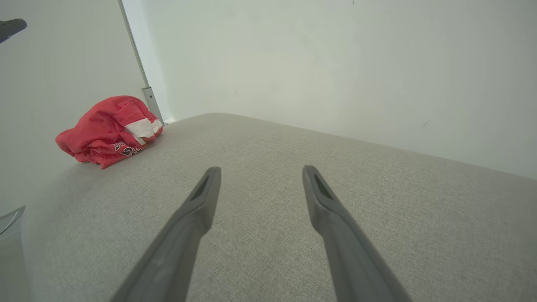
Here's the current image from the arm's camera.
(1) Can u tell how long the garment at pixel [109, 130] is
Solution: Around 17.1 cm long.
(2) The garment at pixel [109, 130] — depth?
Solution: 38.0 cm or so.
